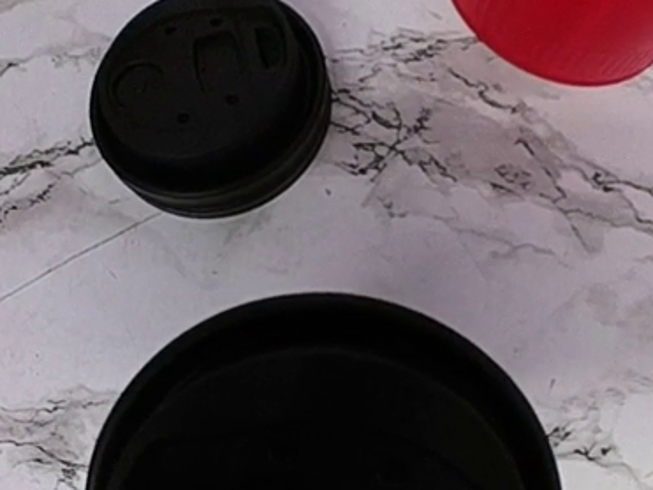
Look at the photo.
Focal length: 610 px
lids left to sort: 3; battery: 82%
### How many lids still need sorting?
There are 3 lids left to sort.

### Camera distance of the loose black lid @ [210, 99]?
0.196 meters

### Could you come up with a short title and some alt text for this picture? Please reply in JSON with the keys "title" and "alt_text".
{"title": "Dark Rounds on Marble", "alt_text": "A black plastic drink lid, a large round black object and part of a red object on a white marble-patterned surface."}

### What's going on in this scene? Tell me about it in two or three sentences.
A black plastic drink lid rests on a pale surface with grey marble-like veins. A large, round black object fills much of the bottom of the view, and part of a red object with a curved edge shows in the top right corner.

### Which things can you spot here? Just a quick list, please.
Black drink lid, large round black object, red curved object, marble-patterned surface

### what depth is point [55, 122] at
0.228 meters

